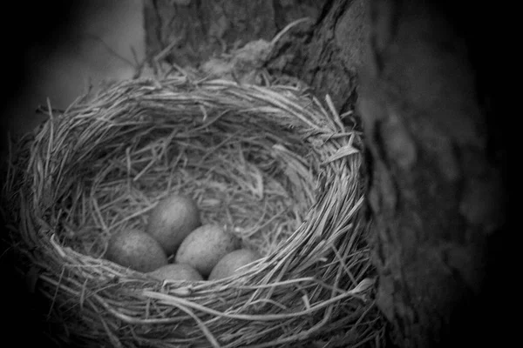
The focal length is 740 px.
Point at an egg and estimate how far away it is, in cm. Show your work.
Location: (206, 248)
Opposite edges: (175, 261), (234, 235)
Apparent span = sqrt((234 - 175)^2 + (261 - 235)^2) = 64 px
Real span ≈ 2.7 cm
Depth = focal length * real span / apparent span = 740 * 2.7 / 64 = 31.2 cm
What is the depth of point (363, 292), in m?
0.26
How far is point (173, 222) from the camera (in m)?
0.32
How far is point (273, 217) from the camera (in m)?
0.34
